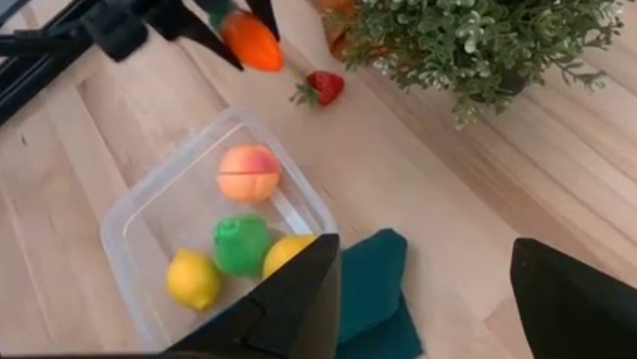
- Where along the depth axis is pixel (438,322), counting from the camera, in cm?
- about 35 centimetres
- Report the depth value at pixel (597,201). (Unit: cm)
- about 34 centimetres
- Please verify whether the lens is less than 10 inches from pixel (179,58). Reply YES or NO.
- NO
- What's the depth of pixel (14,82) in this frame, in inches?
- about 26 inches
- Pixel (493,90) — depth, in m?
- about 0.30 metres
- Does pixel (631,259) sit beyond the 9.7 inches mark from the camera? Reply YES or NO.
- YES
